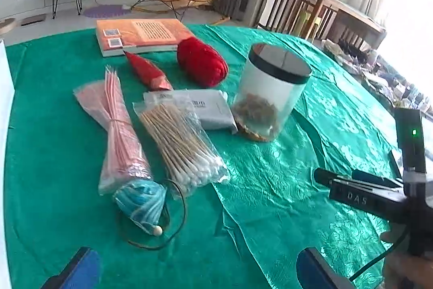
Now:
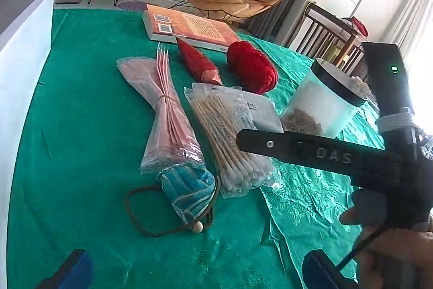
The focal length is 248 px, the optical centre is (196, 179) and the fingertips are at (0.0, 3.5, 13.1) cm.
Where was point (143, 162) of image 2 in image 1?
[100, 185]
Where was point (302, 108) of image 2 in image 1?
[253, 92]
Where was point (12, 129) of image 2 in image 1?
out of view
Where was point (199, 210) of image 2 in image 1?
[153, 217]
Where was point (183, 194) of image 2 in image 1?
[135, 209]
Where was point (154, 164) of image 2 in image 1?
[109, 184]
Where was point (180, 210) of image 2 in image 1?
[138, 222]
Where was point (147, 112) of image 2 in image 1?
[103, 134]
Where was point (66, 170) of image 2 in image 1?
[43, 204]
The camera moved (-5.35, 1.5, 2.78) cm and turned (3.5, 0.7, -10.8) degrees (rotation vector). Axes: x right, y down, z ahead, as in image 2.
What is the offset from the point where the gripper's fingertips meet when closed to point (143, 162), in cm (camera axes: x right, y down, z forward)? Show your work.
Match in image 1: (100, 185)
Lens distortion: too large to triangulate
Depth ≈ 21.3 cm
Right of the camera ≈ -4.7 cm
Down from the camera ≈ -1.5 cm
Offset = (right, down, depth) - fingertips = (-4.7, -1.5, 21.3) - (0.0, 3.5, 13.1) = (-4.7, -5.0, 8.2) cm
Between the fingers? no
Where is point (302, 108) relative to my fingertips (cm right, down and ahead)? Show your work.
Match in image 1: (253, 92)
Lens distortion: too large to triangulate
Depth ≈ 27.9 cm
Right of the camera ≈ 13.1 cm
Down from the camera ≈ -8.9 cm
Offset = (right, down, depth) - fingertips = (13.1, -8.9, 27.9) - (0.0, 3.5, 13.1) = (13.1, -12.4, 14.8) cm
Between the fingers? no
